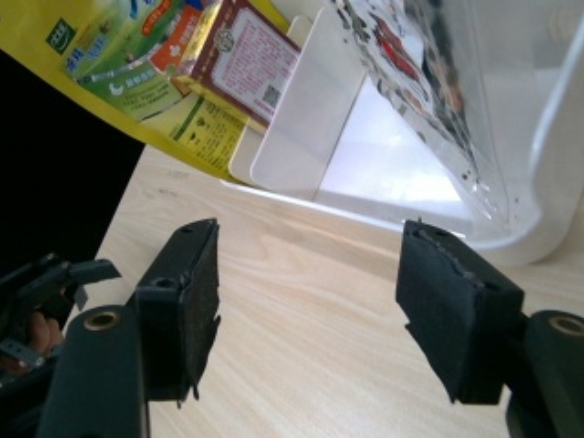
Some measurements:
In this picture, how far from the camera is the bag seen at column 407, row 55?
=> 16.0 cm
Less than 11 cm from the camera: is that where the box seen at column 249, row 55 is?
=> no
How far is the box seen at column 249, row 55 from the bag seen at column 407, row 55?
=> 10.9 cm
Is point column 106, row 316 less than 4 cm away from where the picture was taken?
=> no
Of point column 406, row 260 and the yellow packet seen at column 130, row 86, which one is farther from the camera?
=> the yellow packet seen at column 130, row 86
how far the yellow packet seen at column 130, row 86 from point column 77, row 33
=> 3.7 cm
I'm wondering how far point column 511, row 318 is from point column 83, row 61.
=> 22.9 cm
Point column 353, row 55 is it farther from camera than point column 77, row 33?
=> yes
